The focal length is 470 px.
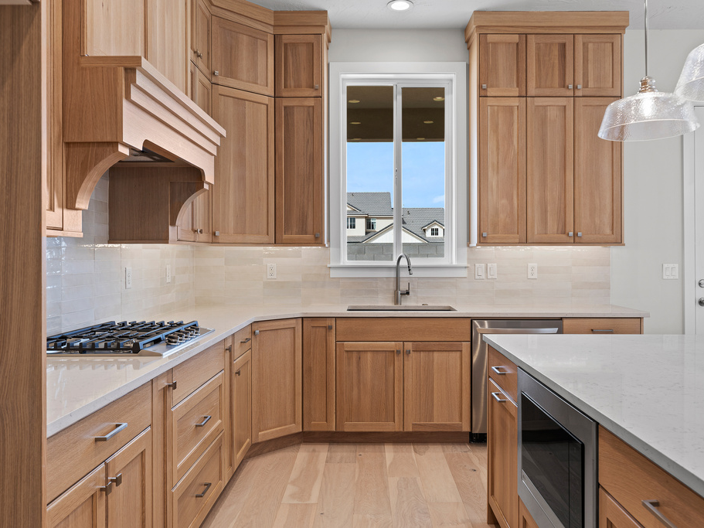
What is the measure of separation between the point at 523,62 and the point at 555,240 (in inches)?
48.4

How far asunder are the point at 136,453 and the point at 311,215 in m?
2.04

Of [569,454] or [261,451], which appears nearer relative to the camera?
[569,454]

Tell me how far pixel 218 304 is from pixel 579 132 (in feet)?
9.21

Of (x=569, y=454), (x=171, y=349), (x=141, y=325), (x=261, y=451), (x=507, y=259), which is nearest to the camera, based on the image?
(x=569, y=454)

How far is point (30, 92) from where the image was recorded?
0.96 meters

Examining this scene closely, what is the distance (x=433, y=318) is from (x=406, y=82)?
1852 mm

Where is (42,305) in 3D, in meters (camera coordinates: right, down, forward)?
(-0.61, 0.08, 0.96)

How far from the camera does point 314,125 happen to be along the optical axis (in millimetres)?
3241

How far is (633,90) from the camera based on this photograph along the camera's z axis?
340 centimetres

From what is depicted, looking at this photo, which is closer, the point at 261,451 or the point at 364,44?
the point at 261,451

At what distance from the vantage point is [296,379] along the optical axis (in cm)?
305

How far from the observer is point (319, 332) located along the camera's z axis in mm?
3069

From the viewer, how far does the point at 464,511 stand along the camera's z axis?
223cm

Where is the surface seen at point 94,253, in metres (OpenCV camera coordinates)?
(-1.20, -0.05, 2.25)

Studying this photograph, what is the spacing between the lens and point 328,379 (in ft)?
10.1

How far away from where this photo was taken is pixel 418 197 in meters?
3.64

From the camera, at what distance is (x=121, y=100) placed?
1547 mm

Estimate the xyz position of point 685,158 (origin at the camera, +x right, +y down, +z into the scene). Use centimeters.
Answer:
(244, -77, 338)

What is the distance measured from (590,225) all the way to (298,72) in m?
2.24

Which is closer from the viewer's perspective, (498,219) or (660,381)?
(660,381)

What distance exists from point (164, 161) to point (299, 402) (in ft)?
5.55

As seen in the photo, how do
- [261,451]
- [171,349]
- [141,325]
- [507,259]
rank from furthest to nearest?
[507,259], [261,451], [141,325], [171,349]
